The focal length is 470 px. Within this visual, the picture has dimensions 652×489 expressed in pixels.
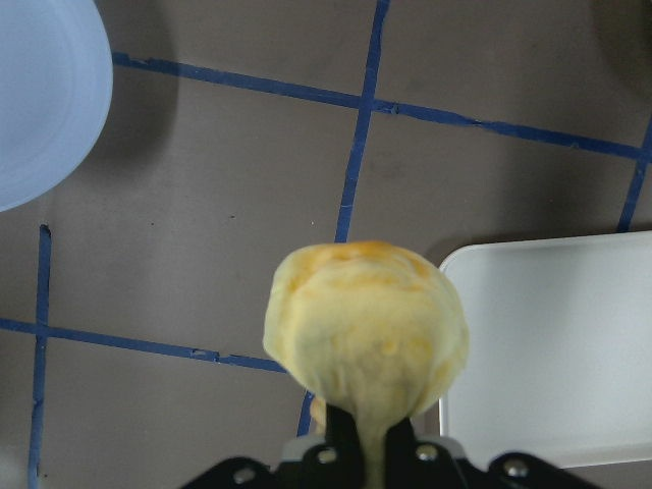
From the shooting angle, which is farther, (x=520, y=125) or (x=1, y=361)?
(x=1, y=361)

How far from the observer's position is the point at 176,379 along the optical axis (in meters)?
0.42

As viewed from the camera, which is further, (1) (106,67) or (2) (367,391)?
(1) (106,67)

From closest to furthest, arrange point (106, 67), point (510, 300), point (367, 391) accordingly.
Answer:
point (367, 391), point (106, 67), point (510, 300)

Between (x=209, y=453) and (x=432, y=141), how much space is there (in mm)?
345

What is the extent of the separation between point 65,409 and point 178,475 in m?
0.12

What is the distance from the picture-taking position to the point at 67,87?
36.8 centimetres

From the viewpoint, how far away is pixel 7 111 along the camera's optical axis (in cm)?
37.1

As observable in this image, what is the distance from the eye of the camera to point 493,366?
16.58 inches

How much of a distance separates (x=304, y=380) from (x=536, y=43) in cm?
34.9

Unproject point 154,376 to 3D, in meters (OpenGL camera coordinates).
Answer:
(-0.155, -0.118, -0.424)

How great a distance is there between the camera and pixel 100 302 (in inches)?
16.09

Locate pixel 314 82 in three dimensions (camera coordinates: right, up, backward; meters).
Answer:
(-0.011, 0.128, -0.372)

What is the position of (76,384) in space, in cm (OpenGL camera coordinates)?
(-22.6, -12.6, -42.5)

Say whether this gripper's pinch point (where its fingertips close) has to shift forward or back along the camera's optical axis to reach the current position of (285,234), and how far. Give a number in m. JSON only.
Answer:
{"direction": "forward", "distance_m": 0.238}

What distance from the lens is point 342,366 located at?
0.13 m

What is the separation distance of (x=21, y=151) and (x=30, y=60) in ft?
0.23

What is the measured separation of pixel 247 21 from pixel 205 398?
32.1 centimetres

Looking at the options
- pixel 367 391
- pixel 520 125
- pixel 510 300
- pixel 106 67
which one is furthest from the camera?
pixel 510 300

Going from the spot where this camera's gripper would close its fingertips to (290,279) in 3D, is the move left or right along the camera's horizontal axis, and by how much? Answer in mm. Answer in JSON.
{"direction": "left", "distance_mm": 23}

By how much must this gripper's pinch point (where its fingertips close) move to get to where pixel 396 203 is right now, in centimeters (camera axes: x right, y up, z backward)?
(4.5, 9.2, -23.3)

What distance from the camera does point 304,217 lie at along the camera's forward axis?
0.40m

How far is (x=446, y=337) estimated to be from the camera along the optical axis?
13.0cm

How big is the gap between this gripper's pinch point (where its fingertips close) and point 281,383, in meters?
0.28

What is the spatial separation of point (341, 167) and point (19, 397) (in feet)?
1.17

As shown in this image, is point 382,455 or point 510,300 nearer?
point 382,455

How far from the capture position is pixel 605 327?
0.41m
